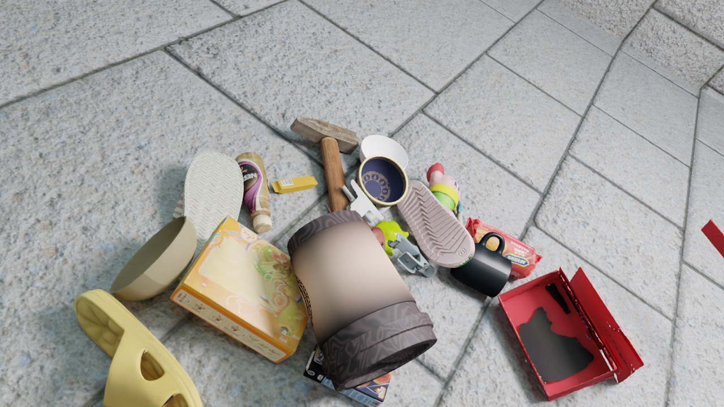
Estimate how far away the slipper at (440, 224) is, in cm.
106.8
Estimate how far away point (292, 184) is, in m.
1.049
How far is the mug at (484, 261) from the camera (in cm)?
103.8
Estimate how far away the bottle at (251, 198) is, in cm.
98.1
